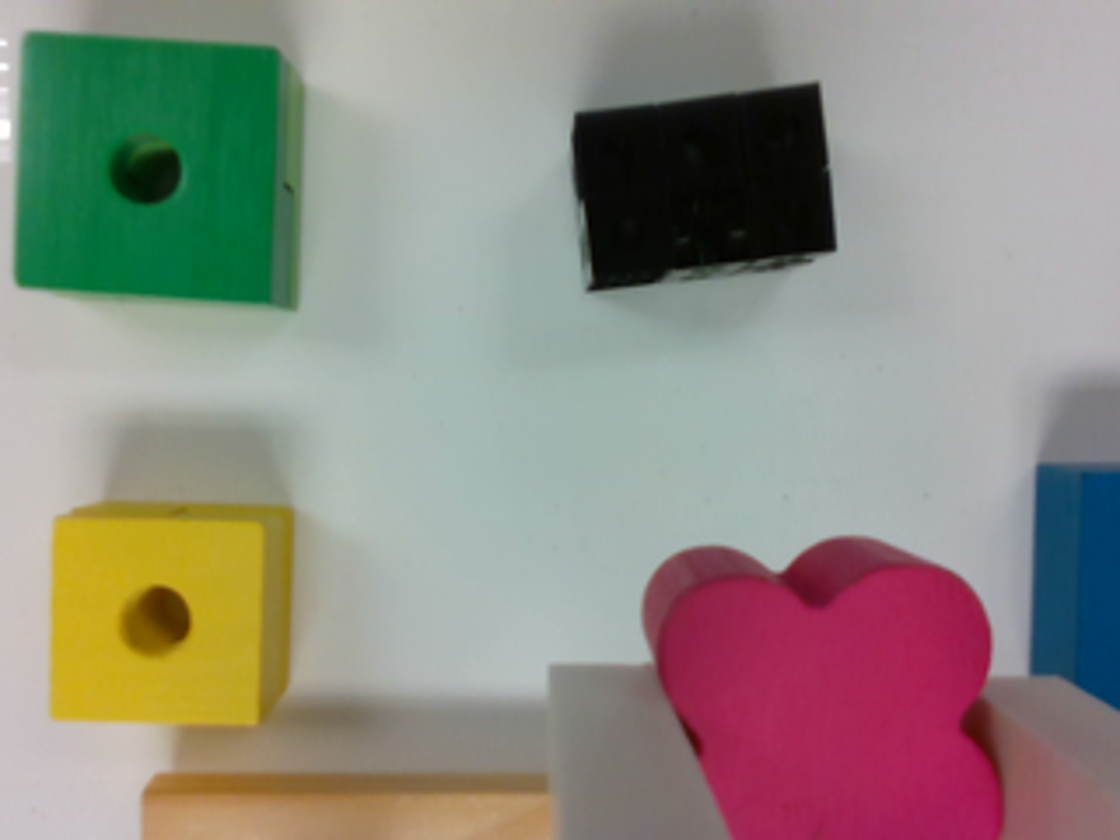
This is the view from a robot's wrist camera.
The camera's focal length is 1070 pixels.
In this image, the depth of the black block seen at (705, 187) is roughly 25.0 centimeters.
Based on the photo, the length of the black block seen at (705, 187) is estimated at 5.8 centimeters.
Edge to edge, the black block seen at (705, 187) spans 3.8 centimeters.
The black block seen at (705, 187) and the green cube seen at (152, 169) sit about 13.7 centimeters from each other.
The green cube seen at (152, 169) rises 2.9 centimeters from the table.
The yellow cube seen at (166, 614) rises 2.9 centimeters from the table.
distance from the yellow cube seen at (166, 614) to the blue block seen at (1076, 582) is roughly 22.8 centimeters
